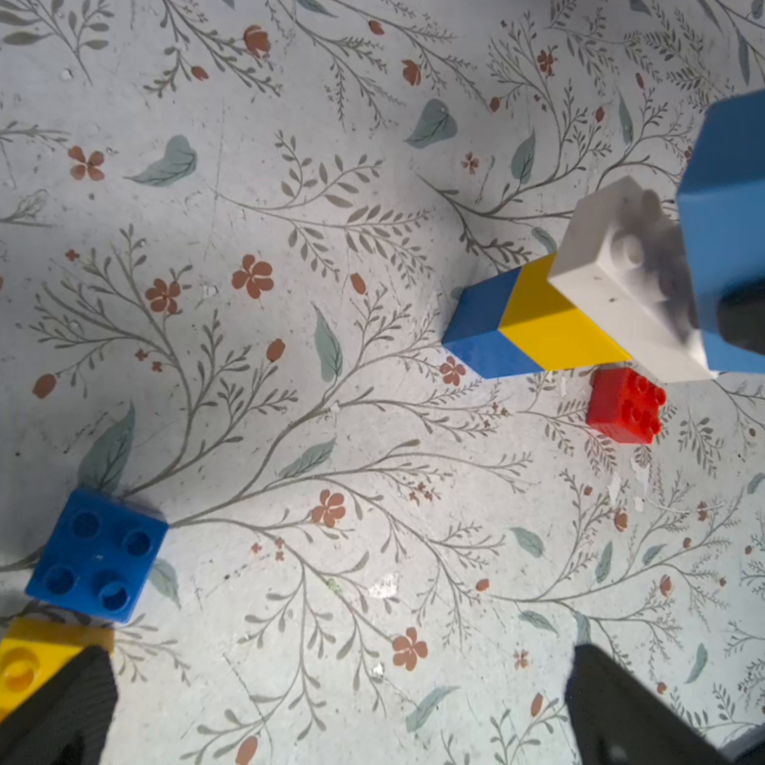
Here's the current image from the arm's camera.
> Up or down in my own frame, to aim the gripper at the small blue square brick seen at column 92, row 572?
You'd move down.
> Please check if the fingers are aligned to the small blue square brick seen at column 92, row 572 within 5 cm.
no
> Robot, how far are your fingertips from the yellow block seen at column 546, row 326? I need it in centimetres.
The gap is 13.7 cm.
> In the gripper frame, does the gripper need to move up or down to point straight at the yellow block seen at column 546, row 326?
It's up.
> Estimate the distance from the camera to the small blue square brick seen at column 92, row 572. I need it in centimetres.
It's 14.8 cm away.
